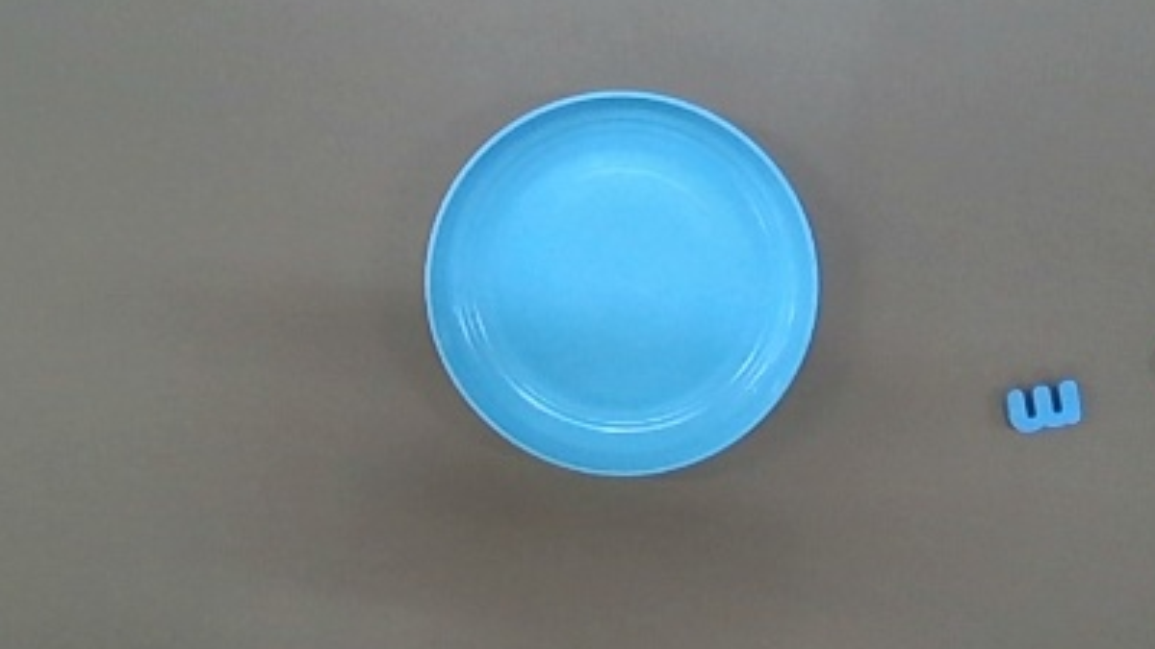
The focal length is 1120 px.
<question>How far away does the empty blue plate at pixel (622, 284) sit from the point where this was shot?
(A) 0.584 m (B) 0.971 m (C) 1.613 m</question>
<answer>(A) 0.584 m</answer>
<question>I'm wondering whether the empty blue plate at pixel (622, 284) is less wide than 0.3 m.
(A) No (B) Yes</question>
<answer>(B) Yes</answer>
